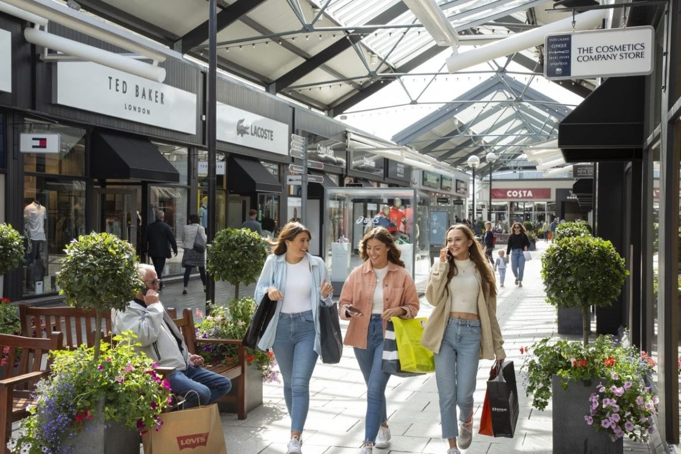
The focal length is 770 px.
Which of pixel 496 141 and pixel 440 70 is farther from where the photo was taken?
pixel 496 141

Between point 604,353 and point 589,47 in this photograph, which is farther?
point 589,47

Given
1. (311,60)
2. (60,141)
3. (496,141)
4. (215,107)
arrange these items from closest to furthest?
(215,107) → (60,141) → (311,60) → (496,141)

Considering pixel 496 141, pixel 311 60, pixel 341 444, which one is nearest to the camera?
pixel 341 444

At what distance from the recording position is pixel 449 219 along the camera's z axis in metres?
31.4

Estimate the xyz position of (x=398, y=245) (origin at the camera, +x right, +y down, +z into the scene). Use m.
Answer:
(1.27, 0.40, 16.86)

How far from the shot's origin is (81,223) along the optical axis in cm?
1530

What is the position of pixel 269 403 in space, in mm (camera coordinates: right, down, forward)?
(-656, 1622, 7078)

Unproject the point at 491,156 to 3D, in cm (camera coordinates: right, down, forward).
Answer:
(655, -306, 3341)

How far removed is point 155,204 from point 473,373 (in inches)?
545

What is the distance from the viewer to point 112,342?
19.6 feet

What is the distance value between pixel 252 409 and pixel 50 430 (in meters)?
2.64

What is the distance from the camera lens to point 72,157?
15.0 m

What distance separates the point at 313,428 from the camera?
6.30 metres

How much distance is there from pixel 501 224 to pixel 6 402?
54.7 meters

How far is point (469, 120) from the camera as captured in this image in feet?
152

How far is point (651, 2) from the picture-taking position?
5.51 m

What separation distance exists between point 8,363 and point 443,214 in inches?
956

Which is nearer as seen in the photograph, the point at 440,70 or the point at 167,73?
the point at 167,73

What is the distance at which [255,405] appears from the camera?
686 cm

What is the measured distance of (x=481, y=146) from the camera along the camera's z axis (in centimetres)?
5644

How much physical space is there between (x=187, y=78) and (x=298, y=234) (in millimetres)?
14120

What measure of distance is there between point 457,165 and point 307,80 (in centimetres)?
3782
